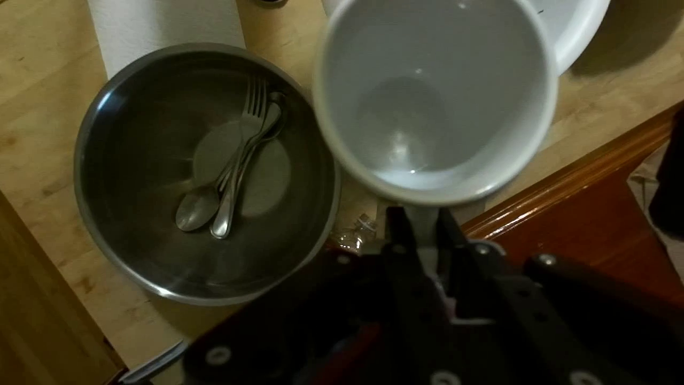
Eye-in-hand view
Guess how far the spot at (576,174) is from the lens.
0.371 metres.
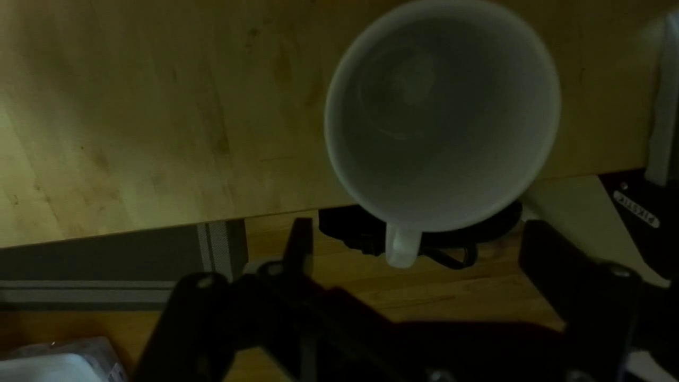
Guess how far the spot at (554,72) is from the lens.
0.128 metres.
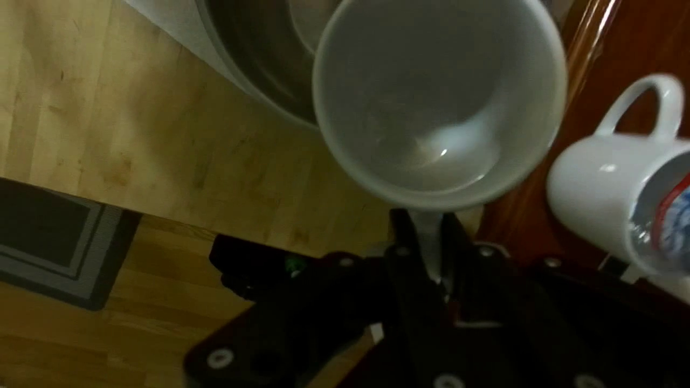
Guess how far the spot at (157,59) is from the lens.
0.406 metres.
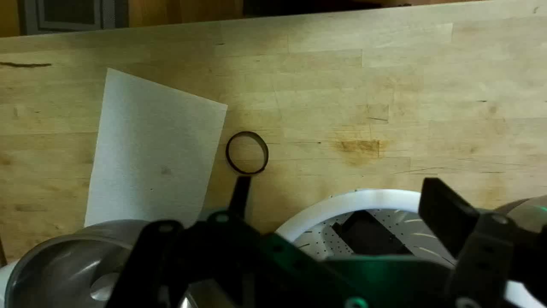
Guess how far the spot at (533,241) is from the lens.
0.110 metres.
